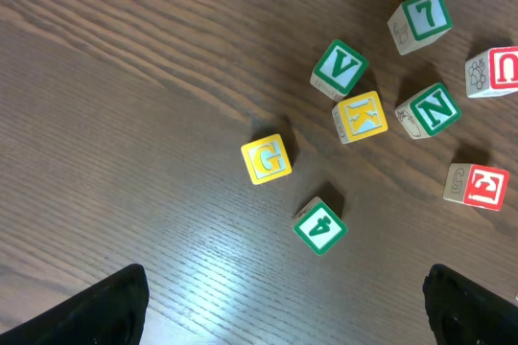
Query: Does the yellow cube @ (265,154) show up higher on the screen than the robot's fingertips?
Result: Yes.
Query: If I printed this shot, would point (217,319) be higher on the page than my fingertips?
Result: No.
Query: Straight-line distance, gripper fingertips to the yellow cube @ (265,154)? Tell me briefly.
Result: The straight-line distance between the gripper tips and the yellow cube @ (265,154) is 5.5 inches.
